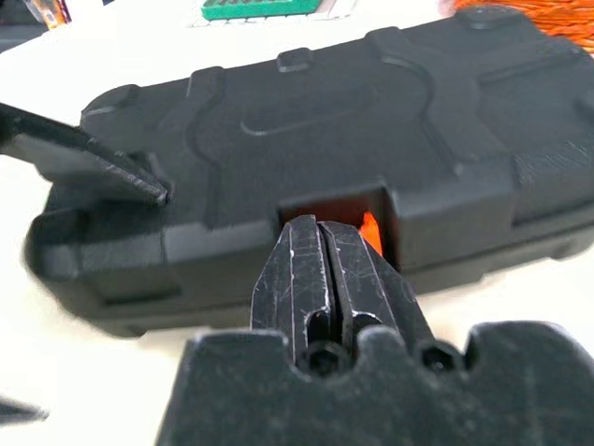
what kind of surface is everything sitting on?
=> it's a pale, whitish surface that looks like a tabletop.
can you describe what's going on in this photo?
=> a gripper with dark, pointed jaws is right in front of a chunky black case, near a recess with a bit of orange in it. another dark, pointed piece reaches in from the left. at the top there's part of something green and a bundle of orange stuff in the corner.
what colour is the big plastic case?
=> black
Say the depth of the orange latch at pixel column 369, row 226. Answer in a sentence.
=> The orange latch at pixel column 369, row 226 sits 5 inches from the camera.
